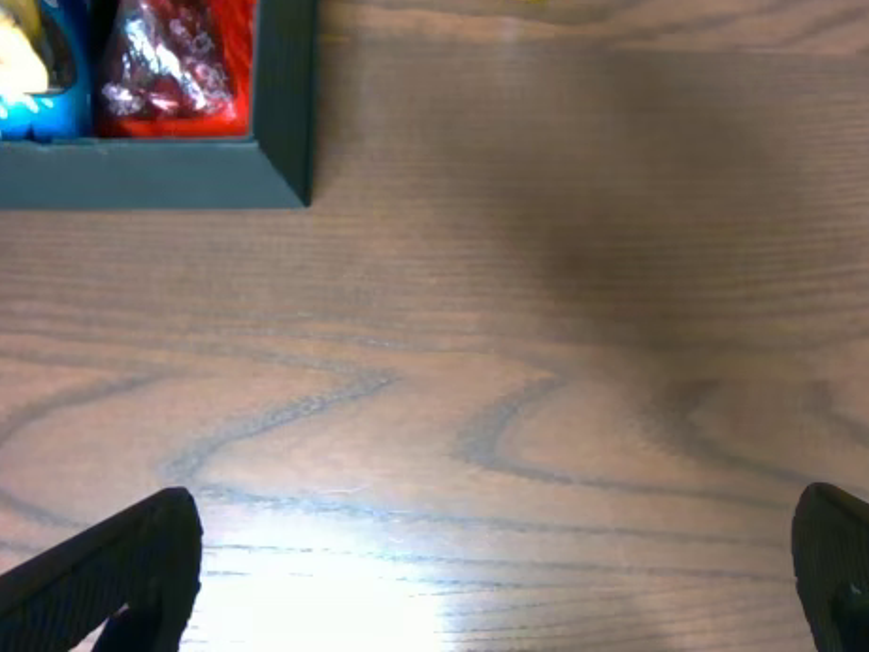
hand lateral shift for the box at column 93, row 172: Left: 0.167 m
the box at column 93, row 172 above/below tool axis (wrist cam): Up: 0.018 m
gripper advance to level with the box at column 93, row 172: 0.183 m
